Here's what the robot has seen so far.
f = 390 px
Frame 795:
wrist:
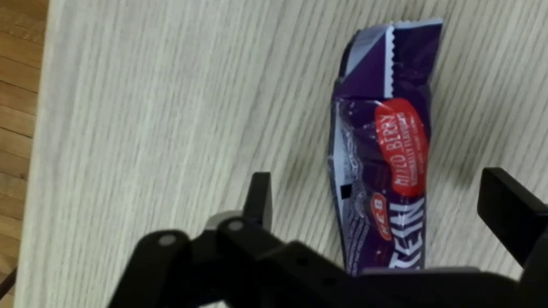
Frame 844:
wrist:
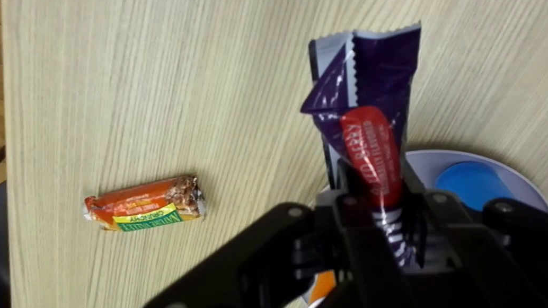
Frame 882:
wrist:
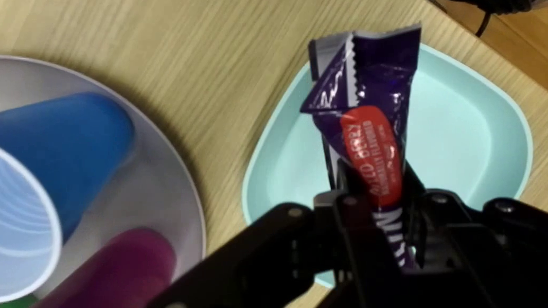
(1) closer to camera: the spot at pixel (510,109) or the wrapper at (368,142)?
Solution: The wrapper at (368,142)
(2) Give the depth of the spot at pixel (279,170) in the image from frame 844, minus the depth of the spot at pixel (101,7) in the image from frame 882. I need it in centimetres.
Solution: 9.7cm
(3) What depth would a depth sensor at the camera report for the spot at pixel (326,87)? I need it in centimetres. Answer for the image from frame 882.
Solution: 13.4cm
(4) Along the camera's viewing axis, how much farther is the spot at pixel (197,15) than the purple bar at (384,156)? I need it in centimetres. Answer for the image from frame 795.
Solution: 4.0cm
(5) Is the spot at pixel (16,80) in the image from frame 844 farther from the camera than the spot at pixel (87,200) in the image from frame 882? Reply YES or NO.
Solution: YES
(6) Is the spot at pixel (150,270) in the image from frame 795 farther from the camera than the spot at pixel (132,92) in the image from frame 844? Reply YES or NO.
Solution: NO
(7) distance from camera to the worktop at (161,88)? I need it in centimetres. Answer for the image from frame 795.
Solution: 18.4cm
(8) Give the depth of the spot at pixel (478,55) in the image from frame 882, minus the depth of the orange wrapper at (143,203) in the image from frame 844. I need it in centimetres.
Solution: -11.4cm
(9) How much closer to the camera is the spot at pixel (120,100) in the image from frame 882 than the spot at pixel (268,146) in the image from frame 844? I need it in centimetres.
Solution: 7.3cm
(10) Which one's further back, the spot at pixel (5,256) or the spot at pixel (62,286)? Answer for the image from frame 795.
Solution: The spot at pixel (5,256)
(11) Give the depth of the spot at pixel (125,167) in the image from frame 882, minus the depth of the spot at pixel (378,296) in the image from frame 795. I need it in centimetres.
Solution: 22.6cm
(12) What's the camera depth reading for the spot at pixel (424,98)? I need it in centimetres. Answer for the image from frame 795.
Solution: 13.4cm
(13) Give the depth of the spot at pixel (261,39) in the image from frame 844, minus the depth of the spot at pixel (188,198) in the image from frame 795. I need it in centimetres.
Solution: 12.5cm
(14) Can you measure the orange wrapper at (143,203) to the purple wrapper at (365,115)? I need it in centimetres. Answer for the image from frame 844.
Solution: 30.8cm
